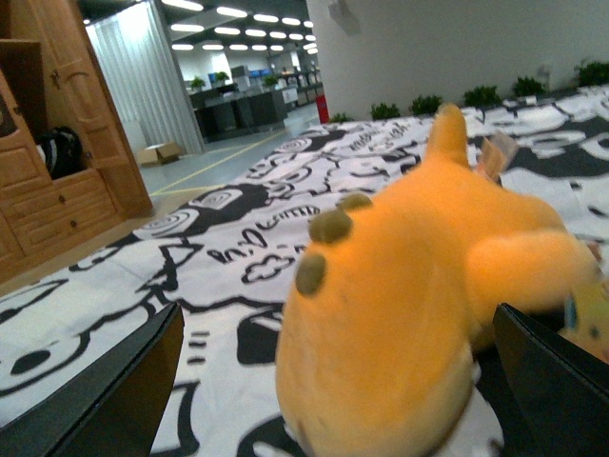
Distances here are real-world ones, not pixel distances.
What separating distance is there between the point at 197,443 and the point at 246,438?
33mm

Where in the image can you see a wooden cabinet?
[57,143]

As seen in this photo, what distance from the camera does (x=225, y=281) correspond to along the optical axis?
434 millimetres

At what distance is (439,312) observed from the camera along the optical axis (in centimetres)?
17.9

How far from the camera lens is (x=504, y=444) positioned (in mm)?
184

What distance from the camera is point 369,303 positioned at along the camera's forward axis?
0.545ft

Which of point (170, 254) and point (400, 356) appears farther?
point (170, 254)

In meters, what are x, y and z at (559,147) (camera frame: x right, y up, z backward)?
(0.439, 0.149, -0.649)

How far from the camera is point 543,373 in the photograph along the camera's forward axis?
8.3 centimetres

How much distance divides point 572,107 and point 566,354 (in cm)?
105.9

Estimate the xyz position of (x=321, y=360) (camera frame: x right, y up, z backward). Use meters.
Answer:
(0.007, -0.055, -0.163)

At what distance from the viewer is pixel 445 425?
0.583ft

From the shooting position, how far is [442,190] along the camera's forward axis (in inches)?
9.17

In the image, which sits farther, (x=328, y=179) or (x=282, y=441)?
(x=328, y=179)

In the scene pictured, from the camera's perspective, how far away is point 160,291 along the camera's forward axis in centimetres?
45.1

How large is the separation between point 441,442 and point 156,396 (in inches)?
6.34

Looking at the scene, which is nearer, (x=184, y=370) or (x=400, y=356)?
(x=400, y=356)

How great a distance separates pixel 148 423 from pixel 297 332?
96 millimetres

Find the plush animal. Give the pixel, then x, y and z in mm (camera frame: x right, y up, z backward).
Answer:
[400,314], at (43, -37, -170)
